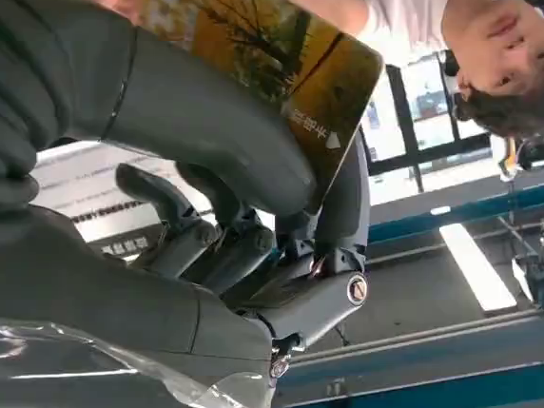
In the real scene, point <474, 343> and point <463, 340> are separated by 0.06m, point to point.
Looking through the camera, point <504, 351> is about 2.01m away.
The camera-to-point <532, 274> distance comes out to 1.87m.
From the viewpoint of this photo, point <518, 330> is 1.94m away.
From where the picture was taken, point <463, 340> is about 2.02m away.
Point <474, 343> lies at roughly 2.01m from the camera.
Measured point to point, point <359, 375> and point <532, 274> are 1.06m apart.
